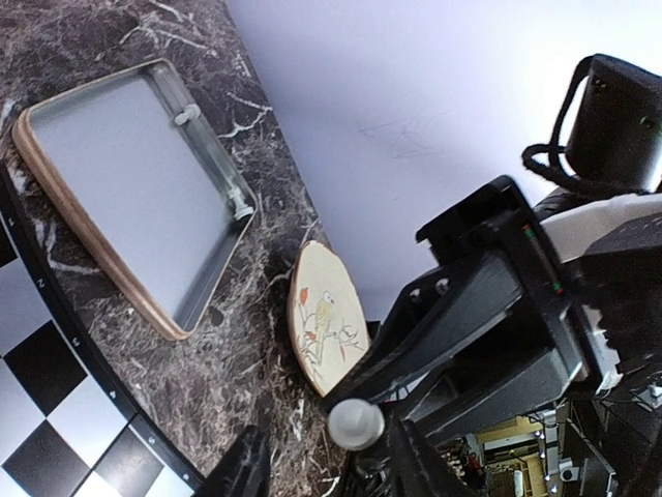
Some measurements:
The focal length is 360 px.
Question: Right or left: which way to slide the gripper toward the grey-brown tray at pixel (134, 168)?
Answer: Left

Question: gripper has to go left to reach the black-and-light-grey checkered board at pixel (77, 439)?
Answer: Yes

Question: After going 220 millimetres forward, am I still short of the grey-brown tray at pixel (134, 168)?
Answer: No

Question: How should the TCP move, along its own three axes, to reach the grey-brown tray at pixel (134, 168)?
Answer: Left: 133 millimetres / up: 50 millimetres / forward: 160 millimetres

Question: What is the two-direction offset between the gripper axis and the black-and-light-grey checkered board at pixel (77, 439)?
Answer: Left: 111 millimetres / down: 37 millimetres

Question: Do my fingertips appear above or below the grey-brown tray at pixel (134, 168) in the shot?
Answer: Below

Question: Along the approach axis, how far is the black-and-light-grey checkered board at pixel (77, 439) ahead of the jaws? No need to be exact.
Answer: Approx. 1 centimetre

